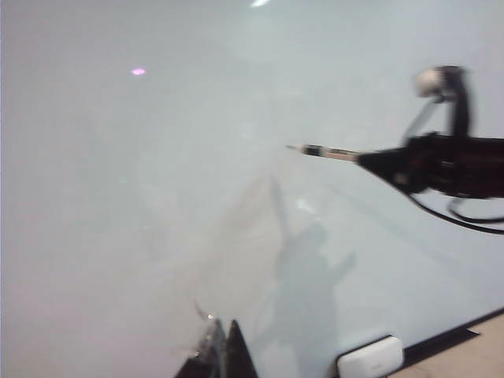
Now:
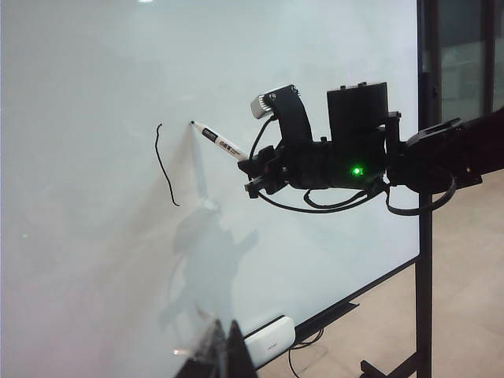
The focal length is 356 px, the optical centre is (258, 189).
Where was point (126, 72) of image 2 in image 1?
[236, 75]
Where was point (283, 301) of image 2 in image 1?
[389, 319]
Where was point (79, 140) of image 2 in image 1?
[192, 142]
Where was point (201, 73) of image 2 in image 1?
[310, 72]
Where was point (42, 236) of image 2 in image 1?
[156, 232]
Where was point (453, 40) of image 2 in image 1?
out of view
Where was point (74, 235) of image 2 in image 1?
[184, 233]
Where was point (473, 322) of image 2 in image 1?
out of view
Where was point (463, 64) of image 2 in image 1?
out of view
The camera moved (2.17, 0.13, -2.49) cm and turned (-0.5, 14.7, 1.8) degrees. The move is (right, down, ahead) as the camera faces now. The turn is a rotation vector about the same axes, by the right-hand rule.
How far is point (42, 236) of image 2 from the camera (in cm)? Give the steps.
Match in image 1: (156, 232)
Lens distortion: small
Corrected for the turn = (156, 232) rotated by (0.5, -14.7, -1.8) degrees = (49, 239)
Shift in x = 49 − 42 = 7 px, too small to triangulate
Estimated depth ≈ 48.5 cm
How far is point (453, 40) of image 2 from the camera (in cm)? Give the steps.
Match in image 1: out of view, so can't triangulate
Estimated depth ≈ 349.5 cm
